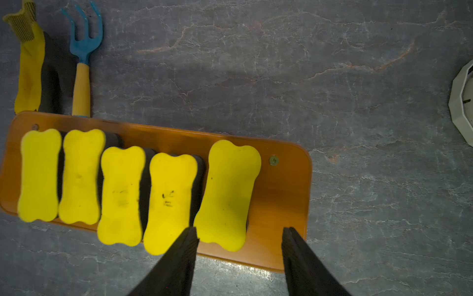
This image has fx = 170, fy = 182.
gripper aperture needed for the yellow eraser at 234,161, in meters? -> 0.033 meters
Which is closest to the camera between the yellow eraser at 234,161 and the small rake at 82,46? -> the yellow eraser
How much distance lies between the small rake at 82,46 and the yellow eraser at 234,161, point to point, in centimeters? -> 41.9 centimeters
